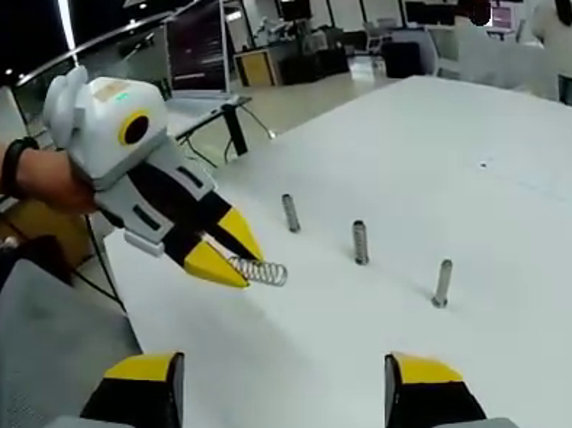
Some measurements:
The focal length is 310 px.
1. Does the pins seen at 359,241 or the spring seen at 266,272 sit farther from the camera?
the pins
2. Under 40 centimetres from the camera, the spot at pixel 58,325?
yes
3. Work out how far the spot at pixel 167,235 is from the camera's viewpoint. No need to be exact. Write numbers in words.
twenty centimetres
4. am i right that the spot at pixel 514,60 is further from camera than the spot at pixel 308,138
yes
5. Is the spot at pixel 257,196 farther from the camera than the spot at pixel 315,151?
no
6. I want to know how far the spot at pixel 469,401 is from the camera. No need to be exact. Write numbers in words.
six centimetres
